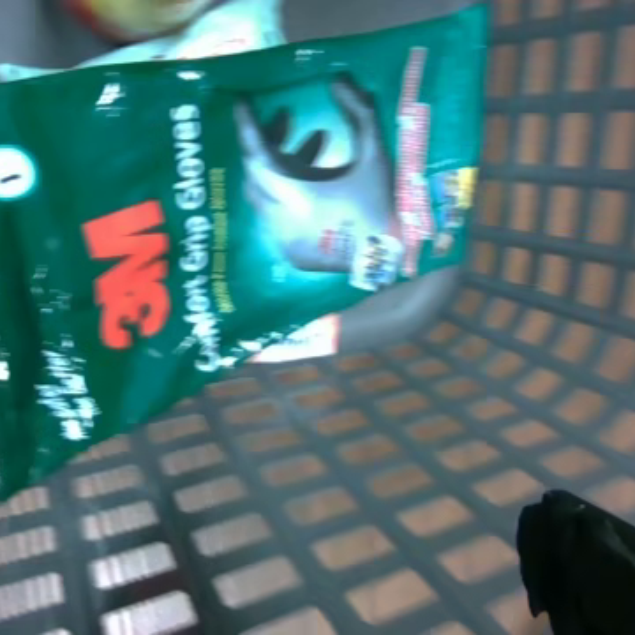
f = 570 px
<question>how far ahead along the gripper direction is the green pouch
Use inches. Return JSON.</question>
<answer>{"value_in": 4.7}</answer>
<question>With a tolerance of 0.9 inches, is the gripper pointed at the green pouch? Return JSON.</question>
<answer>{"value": false}</answer>
